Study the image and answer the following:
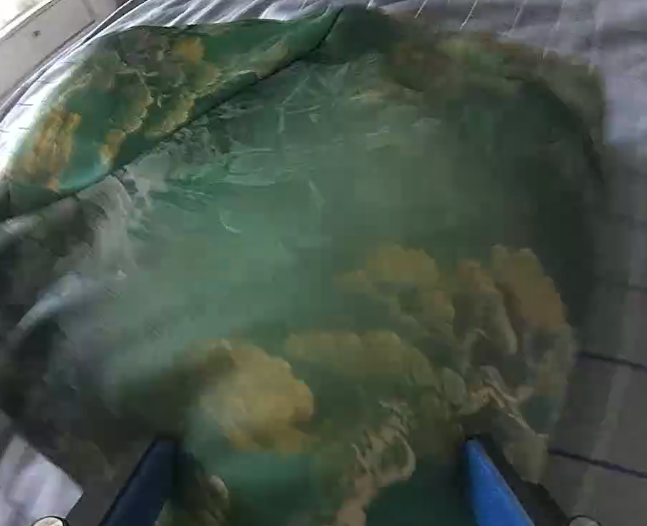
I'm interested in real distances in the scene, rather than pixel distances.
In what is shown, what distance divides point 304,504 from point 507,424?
0.062m

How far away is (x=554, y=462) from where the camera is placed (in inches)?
5.78

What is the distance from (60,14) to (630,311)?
2.233 meters

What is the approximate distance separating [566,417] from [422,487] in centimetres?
10.0

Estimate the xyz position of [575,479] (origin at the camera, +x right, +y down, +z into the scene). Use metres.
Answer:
(0.105, 0.085, 0.140)

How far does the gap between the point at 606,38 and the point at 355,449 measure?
52.3 cm

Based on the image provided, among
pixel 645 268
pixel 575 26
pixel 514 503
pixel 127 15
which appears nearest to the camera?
pixel 514 503

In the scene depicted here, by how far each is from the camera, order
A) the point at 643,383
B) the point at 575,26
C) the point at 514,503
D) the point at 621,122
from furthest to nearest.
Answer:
1. the point at 575,26
2. the point at 621,122
3. the point at 643,383
4. the point at 514,503

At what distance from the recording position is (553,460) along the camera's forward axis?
0.148 meters

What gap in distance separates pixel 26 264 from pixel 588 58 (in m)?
0.488

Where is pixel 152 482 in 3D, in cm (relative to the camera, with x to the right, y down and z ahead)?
(-4.2, 5.2, 9.0)

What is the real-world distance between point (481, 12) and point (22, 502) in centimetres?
62.2

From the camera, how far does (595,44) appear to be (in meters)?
0.368

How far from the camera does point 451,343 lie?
0.379ft

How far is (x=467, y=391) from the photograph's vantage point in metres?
0.111

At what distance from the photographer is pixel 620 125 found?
29.1cm

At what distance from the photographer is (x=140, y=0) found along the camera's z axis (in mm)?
788

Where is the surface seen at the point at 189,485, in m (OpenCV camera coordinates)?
(-0.036, 0.059, 0.103)

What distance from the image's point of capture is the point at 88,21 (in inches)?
64.85

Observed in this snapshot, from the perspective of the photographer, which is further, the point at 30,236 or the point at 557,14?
the point at 557,14

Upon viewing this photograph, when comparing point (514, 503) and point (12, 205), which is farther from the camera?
point (12, 205)

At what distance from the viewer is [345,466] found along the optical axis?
9.8cm
